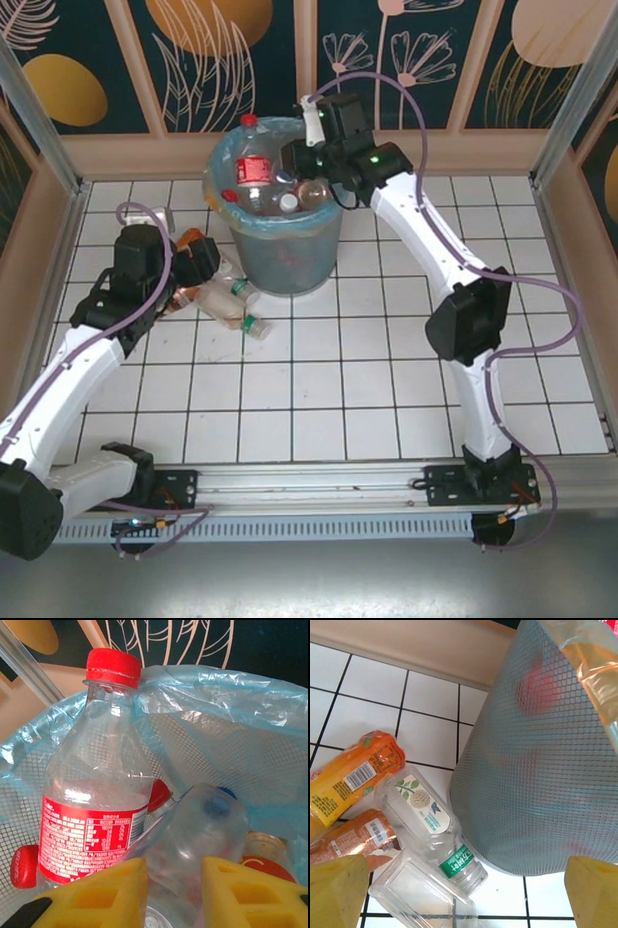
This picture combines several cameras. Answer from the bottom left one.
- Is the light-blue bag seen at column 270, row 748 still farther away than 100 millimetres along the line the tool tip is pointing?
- no
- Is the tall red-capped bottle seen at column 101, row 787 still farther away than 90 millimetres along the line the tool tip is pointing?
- no
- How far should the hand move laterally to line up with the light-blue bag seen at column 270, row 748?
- Around 5.8 centimetres right.
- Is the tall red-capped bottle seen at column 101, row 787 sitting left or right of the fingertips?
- The answer is left.
